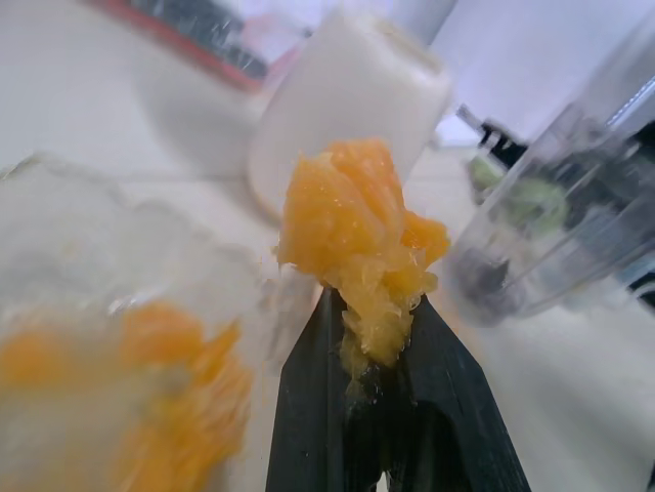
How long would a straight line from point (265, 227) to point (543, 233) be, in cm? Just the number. 21.3
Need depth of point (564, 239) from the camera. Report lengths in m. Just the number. 0.300
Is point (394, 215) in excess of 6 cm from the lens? yes
